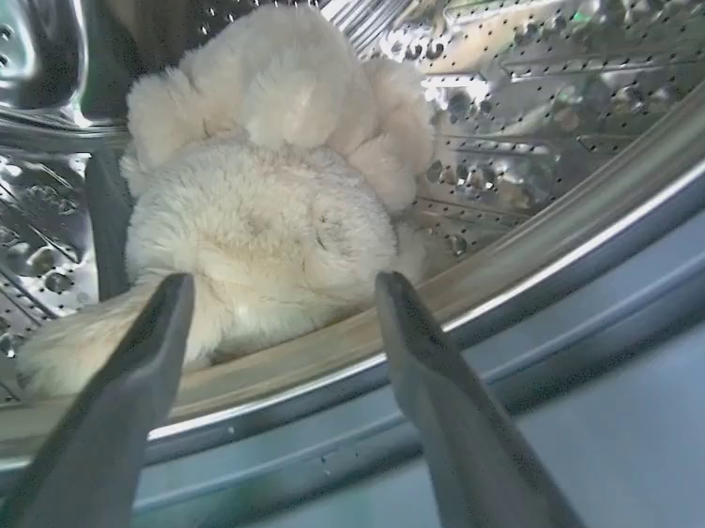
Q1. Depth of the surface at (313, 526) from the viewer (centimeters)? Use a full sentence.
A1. The surface at (313, 526) has a depth from the camera of 13.5 cm.

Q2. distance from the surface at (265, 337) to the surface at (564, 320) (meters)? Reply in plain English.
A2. Straight-line distance, the surface at (265, 337) to the surface at (564, 320): 0.103 m.

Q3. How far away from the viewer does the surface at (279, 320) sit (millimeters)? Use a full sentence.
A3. Along the camera's viewing axis, the surface at (279, 320) is 179 mm out.

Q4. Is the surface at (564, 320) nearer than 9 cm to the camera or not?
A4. No.

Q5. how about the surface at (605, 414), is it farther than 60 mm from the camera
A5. Yes.

